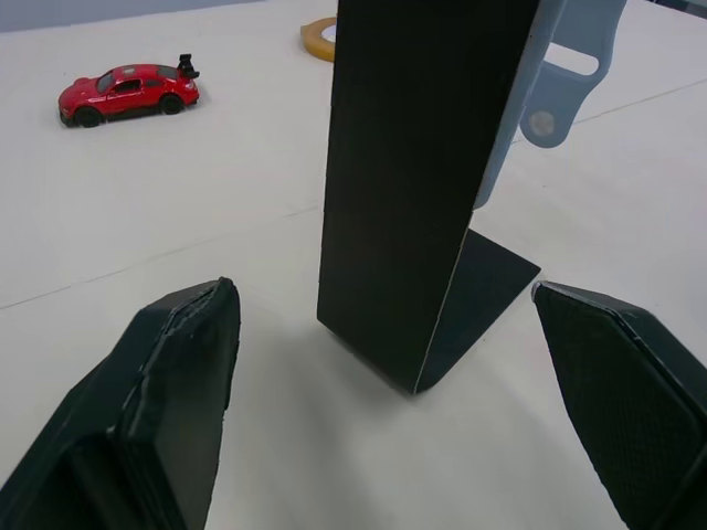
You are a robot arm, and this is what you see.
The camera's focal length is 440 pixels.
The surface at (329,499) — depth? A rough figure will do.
~14 centimeters

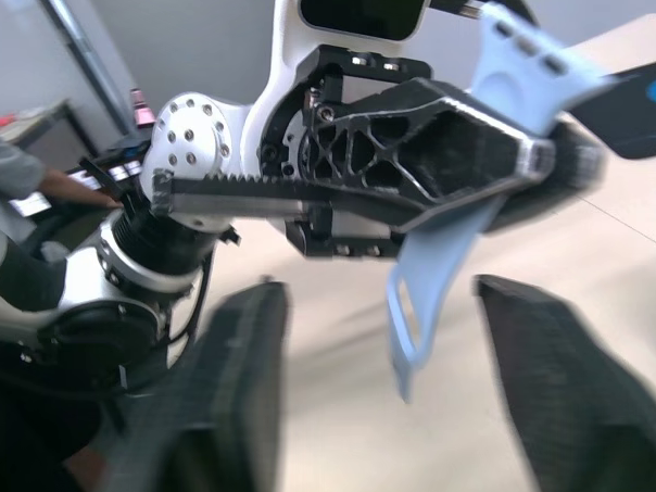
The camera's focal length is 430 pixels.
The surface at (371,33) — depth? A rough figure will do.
~14 centimeters

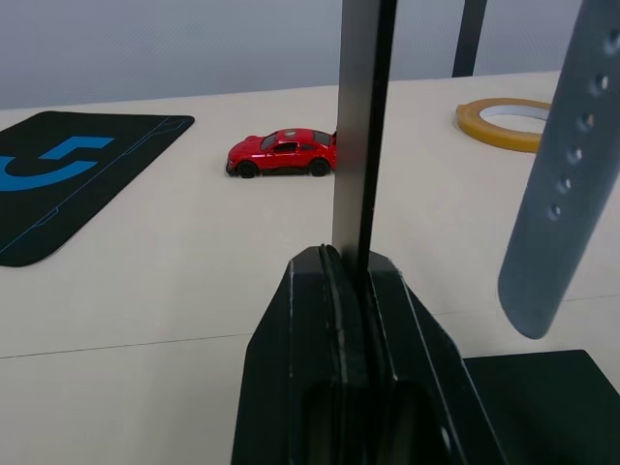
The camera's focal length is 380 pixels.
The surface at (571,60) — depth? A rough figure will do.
~10 centimeters

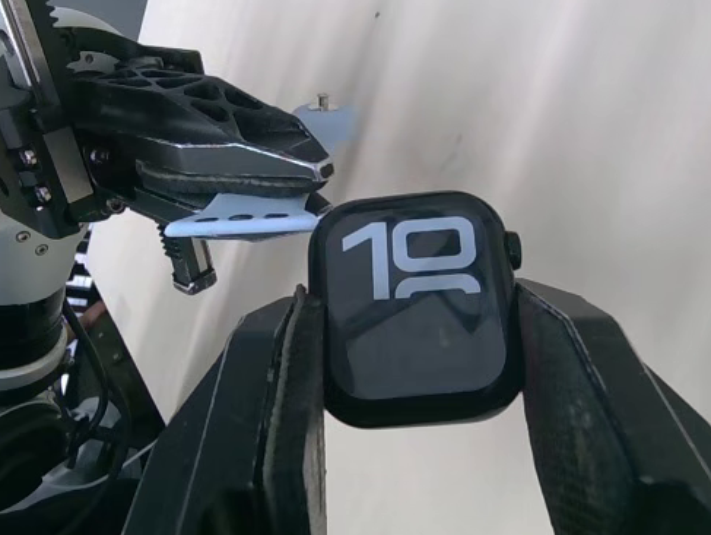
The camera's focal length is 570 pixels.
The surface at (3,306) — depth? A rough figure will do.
~25 centimeters

